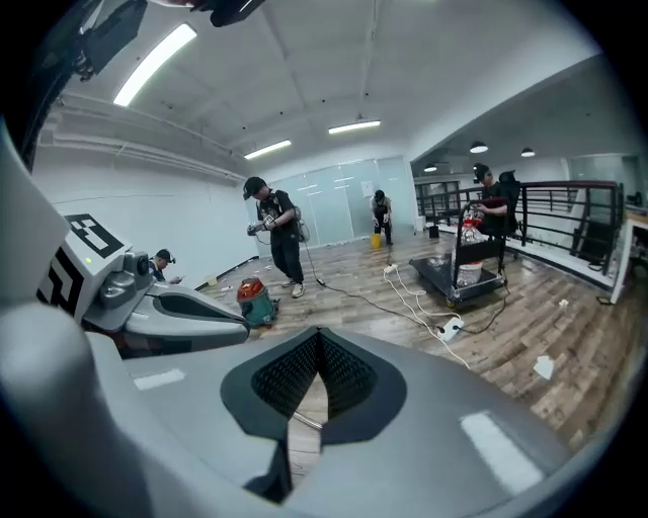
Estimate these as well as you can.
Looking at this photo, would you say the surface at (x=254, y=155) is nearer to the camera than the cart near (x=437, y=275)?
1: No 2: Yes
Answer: 1
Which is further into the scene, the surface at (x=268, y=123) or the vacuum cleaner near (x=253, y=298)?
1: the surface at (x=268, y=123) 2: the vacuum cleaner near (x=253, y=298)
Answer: 1
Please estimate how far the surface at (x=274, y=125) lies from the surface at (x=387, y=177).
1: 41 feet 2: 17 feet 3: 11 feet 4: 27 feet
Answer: 3
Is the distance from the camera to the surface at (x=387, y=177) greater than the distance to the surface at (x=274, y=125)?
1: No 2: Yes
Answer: 2
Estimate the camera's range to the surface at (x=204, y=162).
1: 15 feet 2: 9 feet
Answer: 2
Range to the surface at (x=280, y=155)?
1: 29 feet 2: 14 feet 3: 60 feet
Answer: 2
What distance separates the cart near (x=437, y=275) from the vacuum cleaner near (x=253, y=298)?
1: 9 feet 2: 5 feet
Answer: 2
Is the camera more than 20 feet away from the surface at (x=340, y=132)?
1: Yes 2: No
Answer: 2
